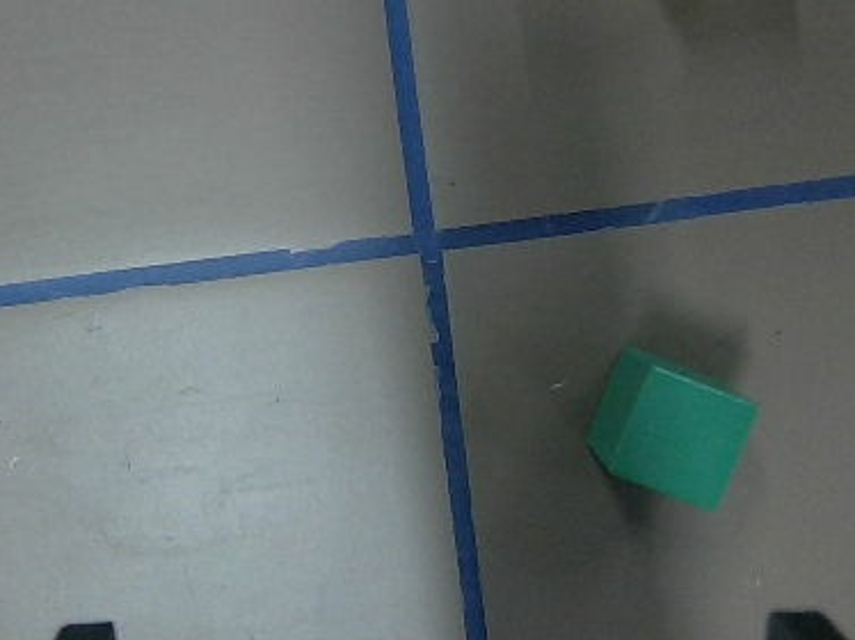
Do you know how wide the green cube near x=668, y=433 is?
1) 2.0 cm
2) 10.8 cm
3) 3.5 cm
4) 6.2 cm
4) 6.2 cm

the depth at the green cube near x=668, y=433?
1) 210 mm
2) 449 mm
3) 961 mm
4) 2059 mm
2) 449 mm

